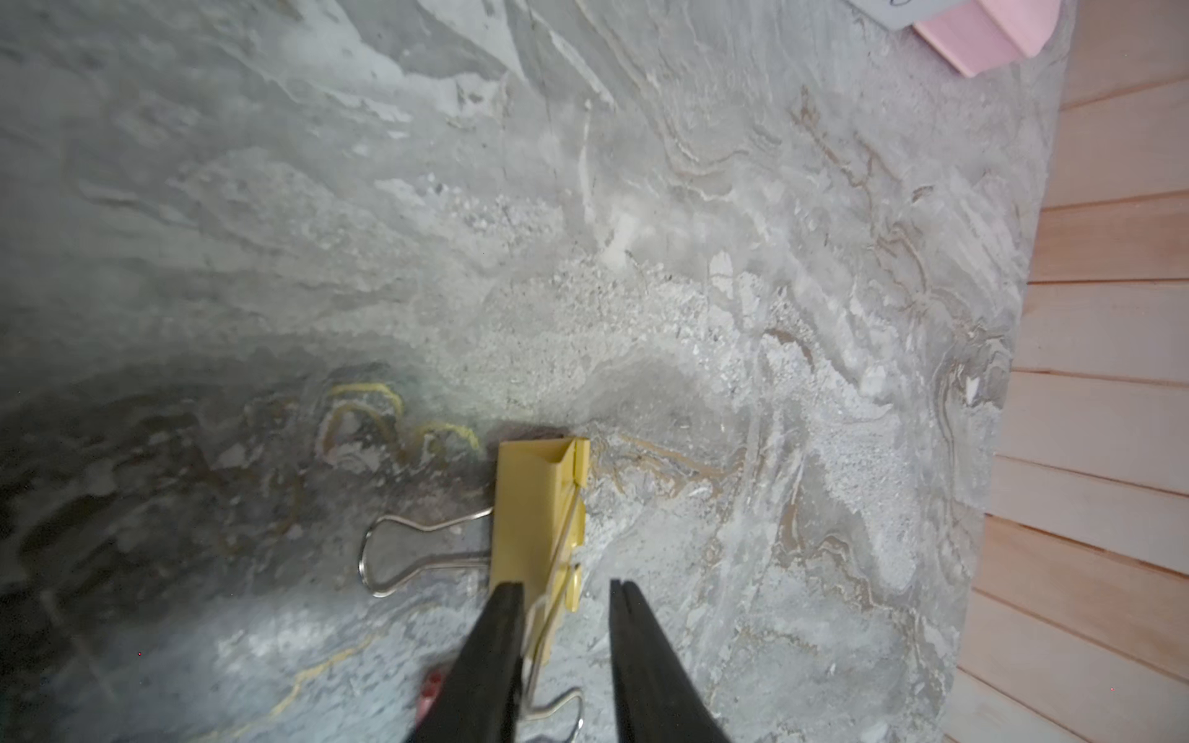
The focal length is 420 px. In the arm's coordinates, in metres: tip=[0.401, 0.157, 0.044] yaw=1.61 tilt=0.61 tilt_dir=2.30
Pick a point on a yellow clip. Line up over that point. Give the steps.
Yellow clip: pixel (542, 470)
Going straight down, the gripper lands at: (552, 576)
Error right in the image: about -0.001 m
Error up in the image: about 0.025 m
Image right, in the arm's axes = (cos(yaw), sin(yaw)) = (cos(1.61), sin(1.61)) = (-0.039, 0.999)
Image up, in the arm's axes = (-sin(yaw), cos(yaw)) = (-0.999, -0.039)
Move = error right * image right + error up * image up = -0.001 * (-0.039, 0.999) + 0.025 * (-0.999, -0.039) = (-0.025, -0.002) m
Target = tip + move = (0.401, 0.157) + (-0.025, -0.002) = (0.376, 0.155) m
Length of the move = sqrt((-0.025)^2 + (-0.002)^2) = 0.025 m
Already lined up (within 0.02 m)? 0.025 >= 0.02, so no
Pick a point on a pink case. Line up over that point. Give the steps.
Pink case: pixel (984, 34)
Going straight down, the gripper lands at: (552, 576)
Error right in the image: about 0.212 m
Error up in the image: about 0.182 m
Image right, in the arm's axes = (cos(yaw), sin(yaw)) = (cos(1.61), sin(1.61)) = (-0.039, 0.999)
Image up, in the arm's axes = (-sin(yaw), cos(yaw)) = (-0.999, -0.039)
Move = error right * image right + error up * image up = 0.212 * (-0.039, 0.999) + 0.182 * (-0.999, -0.039) = (-0.190, 0.205) m
Target = tip + move = (0.401, 0.157) + (-0.190, 0.205) = (0.211, 0.362) m
Length of the move = sqrt((-0.190)^2 + 0.205^2) = 0.280 m
Already lined up (within 0.02 m)? 0.280 >= 0.02, so no
